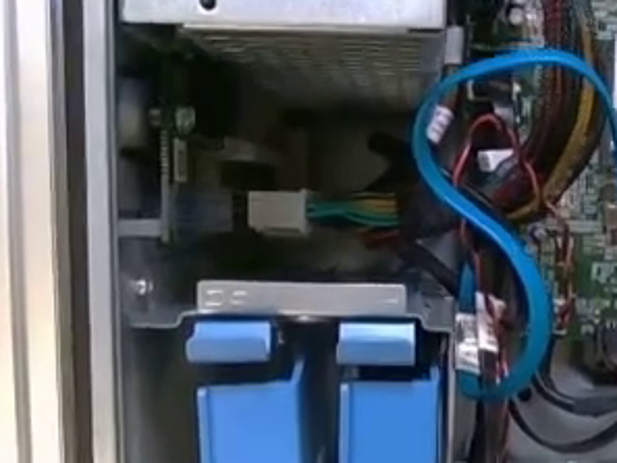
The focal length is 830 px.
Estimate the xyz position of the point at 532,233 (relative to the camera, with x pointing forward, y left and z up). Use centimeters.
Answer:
(29.8, -8.3, -0.1)

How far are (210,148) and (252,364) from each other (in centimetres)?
5.6

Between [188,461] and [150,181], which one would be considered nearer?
[150,181]

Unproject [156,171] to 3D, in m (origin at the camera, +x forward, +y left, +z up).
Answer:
(0.195, 0.033, 0.013)

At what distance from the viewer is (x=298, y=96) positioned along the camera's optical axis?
26.4 centimetres

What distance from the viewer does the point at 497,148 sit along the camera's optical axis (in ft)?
0.871

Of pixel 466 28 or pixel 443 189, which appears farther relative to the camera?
pixel 466 28

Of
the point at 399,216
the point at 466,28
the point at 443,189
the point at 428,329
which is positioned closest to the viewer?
the point at 428,329

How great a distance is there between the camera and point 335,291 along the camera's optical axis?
0.175 m

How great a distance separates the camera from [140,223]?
18.5 cm

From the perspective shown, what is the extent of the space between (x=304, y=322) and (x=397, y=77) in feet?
0.247

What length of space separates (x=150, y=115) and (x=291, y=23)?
1.73 inches

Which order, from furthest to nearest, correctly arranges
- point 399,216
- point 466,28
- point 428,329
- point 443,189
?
1. point 466,28
2. point 399,216
3. point 443,189
4. point 428,329

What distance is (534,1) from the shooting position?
0.277 meters

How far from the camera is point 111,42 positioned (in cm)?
17.1

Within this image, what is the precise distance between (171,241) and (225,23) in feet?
0.173

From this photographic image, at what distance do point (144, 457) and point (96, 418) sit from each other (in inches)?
0.98

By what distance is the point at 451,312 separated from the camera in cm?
18.7

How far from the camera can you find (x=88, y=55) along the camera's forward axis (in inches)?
6.57

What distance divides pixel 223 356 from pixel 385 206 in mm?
94

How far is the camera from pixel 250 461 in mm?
177

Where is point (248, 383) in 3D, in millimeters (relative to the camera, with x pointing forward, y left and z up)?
(180, 13, -33)

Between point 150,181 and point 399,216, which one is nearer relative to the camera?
point 150,181
